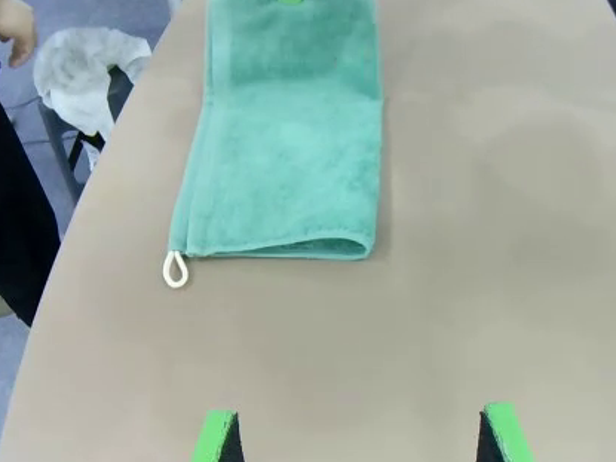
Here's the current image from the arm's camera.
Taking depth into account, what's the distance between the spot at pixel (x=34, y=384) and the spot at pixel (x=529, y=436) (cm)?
around 38.2 centimetres

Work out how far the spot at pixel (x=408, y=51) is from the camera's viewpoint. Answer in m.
around 0.584 metres

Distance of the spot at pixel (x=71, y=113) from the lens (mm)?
around 1306 millimetres

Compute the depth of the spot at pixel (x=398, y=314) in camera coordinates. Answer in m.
around 0.399 metres

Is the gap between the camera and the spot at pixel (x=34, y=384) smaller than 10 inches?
no

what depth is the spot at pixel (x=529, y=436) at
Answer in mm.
around 335 millimetres

